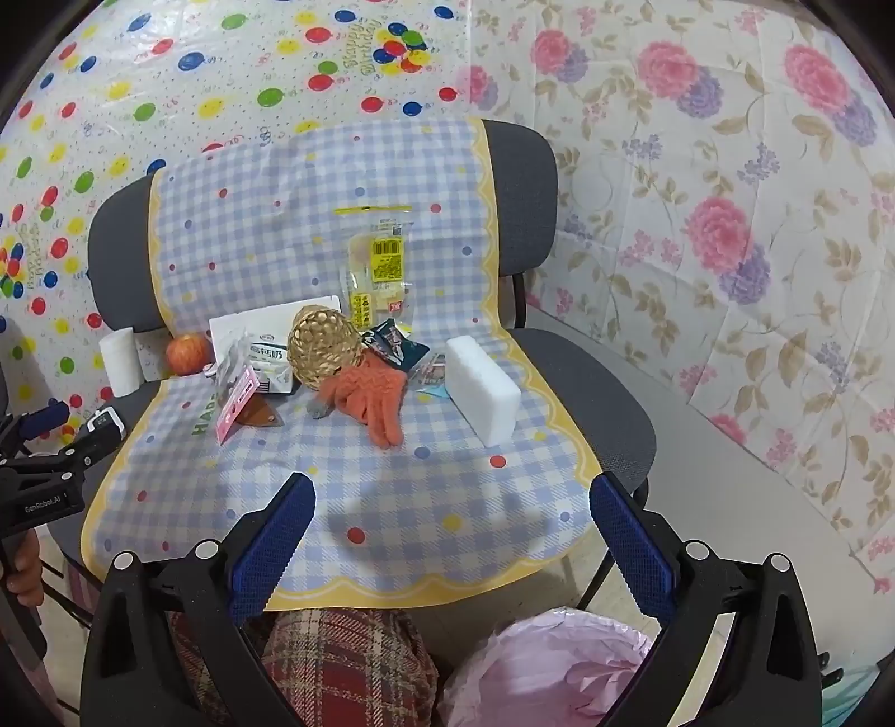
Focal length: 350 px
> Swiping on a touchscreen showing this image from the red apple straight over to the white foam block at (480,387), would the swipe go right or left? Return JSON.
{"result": "right"}
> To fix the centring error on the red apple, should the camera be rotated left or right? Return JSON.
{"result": "left"}
